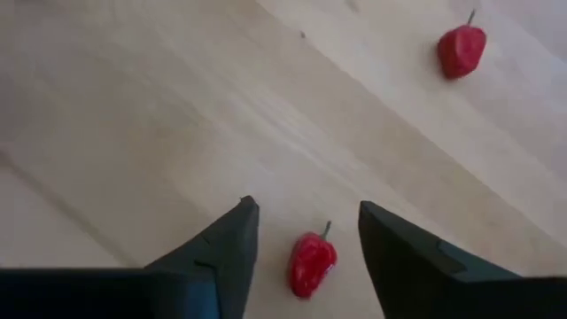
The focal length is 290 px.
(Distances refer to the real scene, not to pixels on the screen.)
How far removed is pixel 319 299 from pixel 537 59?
0.263m

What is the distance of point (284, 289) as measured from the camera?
177 millimetres

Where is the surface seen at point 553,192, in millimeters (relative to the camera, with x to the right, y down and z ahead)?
(204, 24, 217)

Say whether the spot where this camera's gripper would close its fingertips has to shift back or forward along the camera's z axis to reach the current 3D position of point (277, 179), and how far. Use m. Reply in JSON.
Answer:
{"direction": "forward", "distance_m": 0.080}

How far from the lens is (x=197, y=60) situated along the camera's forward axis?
197 millimetres

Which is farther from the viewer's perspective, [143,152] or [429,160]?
[429,160]

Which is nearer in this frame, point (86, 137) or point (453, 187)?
point (86, 137)

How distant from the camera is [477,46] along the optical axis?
0.682ft

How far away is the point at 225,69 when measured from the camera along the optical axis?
0.199 meters

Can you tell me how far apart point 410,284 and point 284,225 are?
0.117m

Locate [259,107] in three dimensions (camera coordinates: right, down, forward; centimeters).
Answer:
(-1.7, -3.7, 19.7)

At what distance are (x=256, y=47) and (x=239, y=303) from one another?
0.175 m

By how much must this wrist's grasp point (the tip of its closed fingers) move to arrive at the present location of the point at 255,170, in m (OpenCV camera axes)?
(-0.029, -0.013, 0.079)

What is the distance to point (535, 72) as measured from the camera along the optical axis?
0.775 feet

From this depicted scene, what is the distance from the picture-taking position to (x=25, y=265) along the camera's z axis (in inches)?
6.29

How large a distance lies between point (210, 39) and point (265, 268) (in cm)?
15.9

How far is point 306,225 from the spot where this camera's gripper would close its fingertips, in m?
0.080

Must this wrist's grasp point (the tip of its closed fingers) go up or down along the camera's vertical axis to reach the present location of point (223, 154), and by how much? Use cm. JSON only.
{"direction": "up", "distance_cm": 2.3}

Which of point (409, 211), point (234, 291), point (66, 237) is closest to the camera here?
point (234, 291)

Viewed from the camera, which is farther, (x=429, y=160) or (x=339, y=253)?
(x=429, y=160)

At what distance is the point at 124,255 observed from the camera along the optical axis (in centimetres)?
16.8

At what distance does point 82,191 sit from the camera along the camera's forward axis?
171 millimetres

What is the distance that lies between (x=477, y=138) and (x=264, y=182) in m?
0.164

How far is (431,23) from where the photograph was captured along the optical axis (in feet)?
0.757

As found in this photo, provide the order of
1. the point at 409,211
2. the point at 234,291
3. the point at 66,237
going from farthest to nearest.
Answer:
the point at 409,211, the point at 66,237, the point at 234,291

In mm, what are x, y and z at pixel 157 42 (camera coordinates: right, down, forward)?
(-87, -82, 196)
